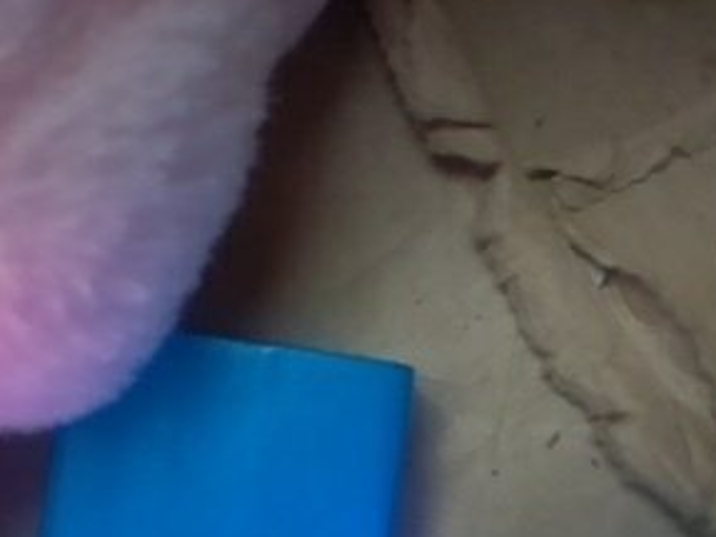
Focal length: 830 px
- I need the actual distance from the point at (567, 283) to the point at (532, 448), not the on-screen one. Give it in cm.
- 2.0 cm
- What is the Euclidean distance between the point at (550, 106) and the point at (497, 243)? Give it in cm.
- 1.8 cm
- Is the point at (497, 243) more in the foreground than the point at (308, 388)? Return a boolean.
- false
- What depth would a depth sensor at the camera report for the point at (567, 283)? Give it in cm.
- 10.7 cm
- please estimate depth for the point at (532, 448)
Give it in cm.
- 10.4 cm
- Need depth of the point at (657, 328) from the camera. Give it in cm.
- 10.6 cm
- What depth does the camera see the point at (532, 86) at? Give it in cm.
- 11.2 cm
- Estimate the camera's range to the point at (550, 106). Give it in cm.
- 11.2 cm
